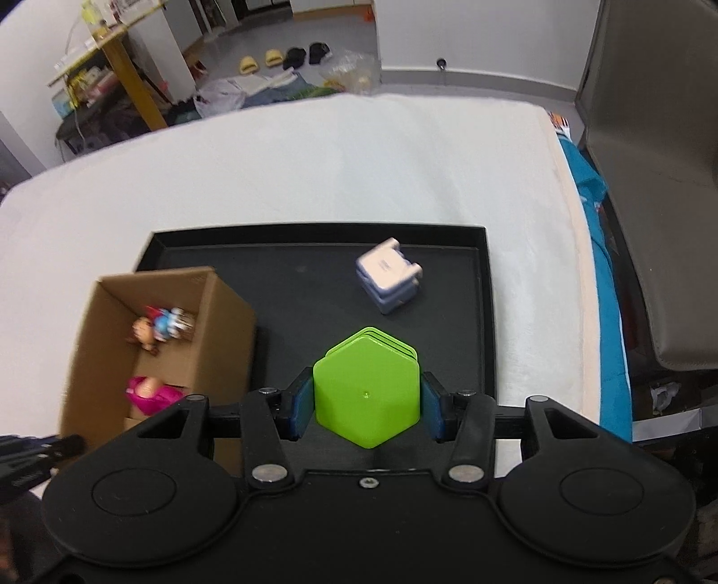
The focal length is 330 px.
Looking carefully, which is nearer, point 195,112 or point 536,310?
point 536,310

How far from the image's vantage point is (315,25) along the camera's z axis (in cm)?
177.1

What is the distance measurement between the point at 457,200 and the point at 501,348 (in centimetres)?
18.0

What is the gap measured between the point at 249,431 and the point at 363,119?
498 mm

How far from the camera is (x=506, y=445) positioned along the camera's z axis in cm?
24.9

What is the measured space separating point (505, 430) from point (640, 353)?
1.231 ft

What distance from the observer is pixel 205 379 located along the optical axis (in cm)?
22.2

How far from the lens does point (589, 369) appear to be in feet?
0.87

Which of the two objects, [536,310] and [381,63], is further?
[381,63]

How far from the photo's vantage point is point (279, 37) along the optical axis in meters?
1.74

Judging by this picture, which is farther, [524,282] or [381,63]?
[381,63]

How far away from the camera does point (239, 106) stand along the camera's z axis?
1.32 metres

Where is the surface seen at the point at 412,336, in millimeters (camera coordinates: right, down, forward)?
(42, 35, 309)

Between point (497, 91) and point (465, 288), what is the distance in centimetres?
138.9

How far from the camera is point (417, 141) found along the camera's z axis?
42.5cm

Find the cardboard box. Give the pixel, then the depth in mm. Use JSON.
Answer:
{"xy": [225, 333], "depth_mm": 252}

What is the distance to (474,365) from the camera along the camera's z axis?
0.29 m

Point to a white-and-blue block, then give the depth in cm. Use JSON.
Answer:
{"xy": [388, 281], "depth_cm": 28.9}

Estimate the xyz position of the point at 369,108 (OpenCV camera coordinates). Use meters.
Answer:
(0.003, -0.306, 0.477)
